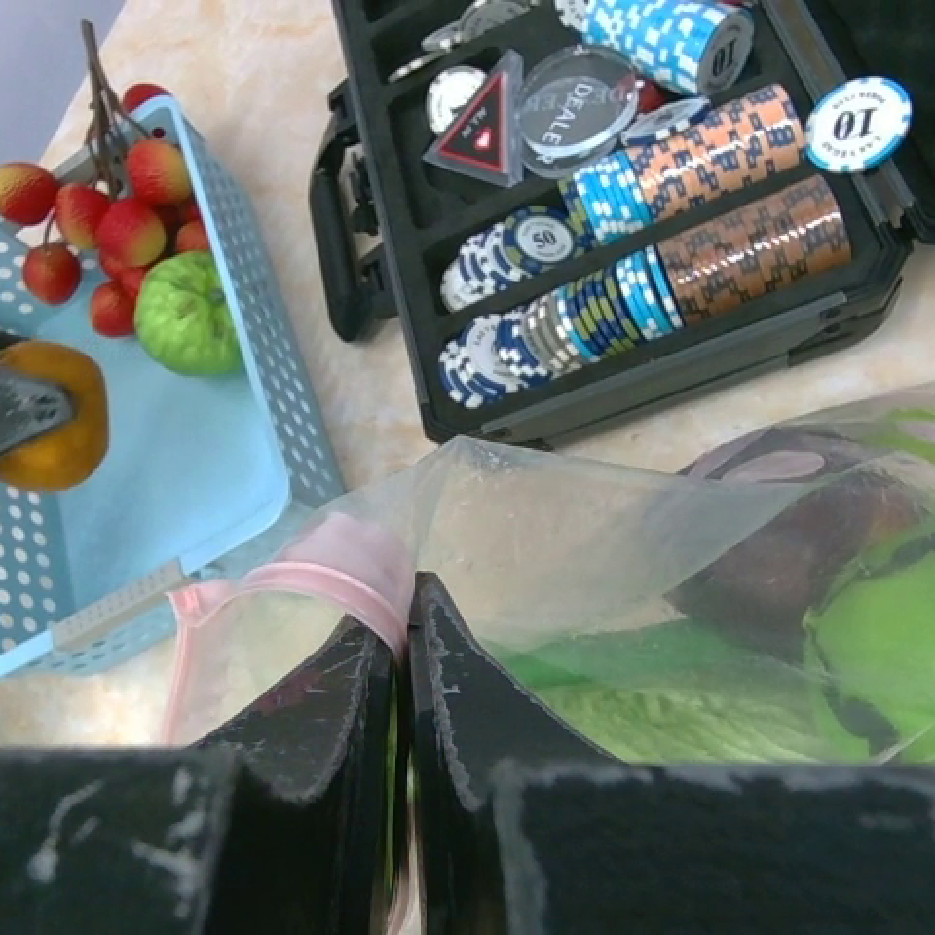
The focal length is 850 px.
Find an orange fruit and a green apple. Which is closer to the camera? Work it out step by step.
Orange fruit: at (57, 458), depth ≈ 27.1 cm
Green apple: at (182, 316), depth ≈ 45.7 cm
Depths: 27.1 < 45.7
Answer: orange fruit
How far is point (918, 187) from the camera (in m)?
0.323
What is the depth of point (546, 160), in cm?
39.7
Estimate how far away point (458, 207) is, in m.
0.436
